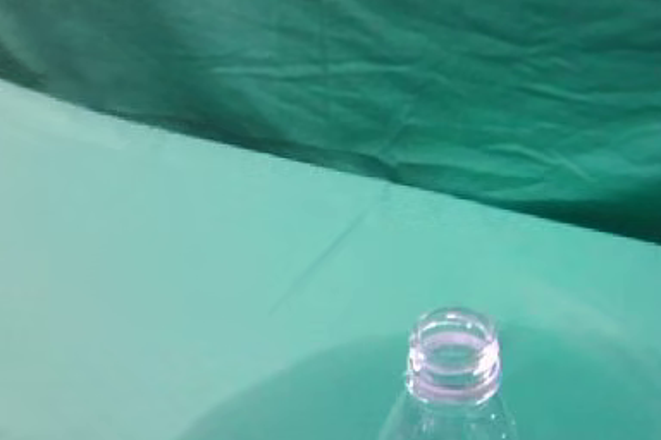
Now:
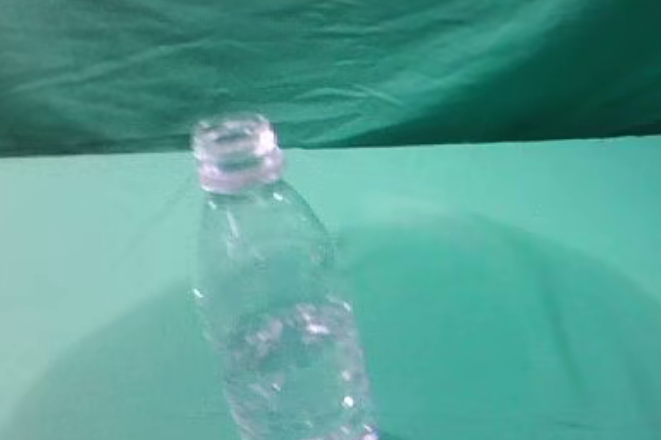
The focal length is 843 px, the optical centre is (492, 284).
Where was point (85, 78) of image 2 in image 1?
[282, 74]
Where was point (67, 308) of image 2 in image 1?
[219, 346]
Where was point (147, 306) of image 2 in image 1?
[295, 367]
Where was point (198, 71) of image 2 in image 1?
[394, 95]
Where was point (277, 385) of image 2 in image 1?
out of view
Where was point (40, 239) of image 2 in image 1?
[206, 248]
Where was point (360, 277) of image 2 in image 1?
[515, 392]
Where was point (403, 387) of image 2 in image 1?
out of view
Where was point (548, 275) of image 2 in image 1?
out of view
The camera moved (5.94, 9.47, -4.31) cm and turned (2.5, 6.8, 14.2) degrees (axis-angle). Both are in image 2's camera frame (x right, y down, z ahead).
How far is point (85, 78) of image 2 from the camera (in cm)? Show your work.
Same point in image 1: (282, 74)
Lens distortion: small
With the camera's turn undone = (282, 74) rotated by (-2.5, -6.8, -14.2) degrees = (132, 177)
Disparity in y = 177 - 78 = 99 px
Pixels from centre = 177 - 284 = -107 px
Depth = (focal length * move down - pixels from centre * move ahead) / disparity = (843 * 9.47 - (-107) * (-4.31)) / 99 = (7983.21 - 461.17) / 99 = 7522.04 / 99 = 76.0 cm
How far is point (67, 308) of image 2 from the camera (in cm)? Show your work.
Same point in image 1: (219, 346)
Lens distortion: small
With the camera's turn undone = (219, 346) rotated by (-2.5, -6.8, -14.2) degrees = (132, 468)
Disparity in y = 468 - 308 = 160 px
Pixels from centre = 468 - 284 = 184 px
Depth = (focal length * move down - pixels from centre * move ahead) / disparity = (843 * 9.47 - 184 * (-4.31)) / 160 = (7983.21 - (-793.04)) / 160 = 8776.25 / 160 = 54.9 cm
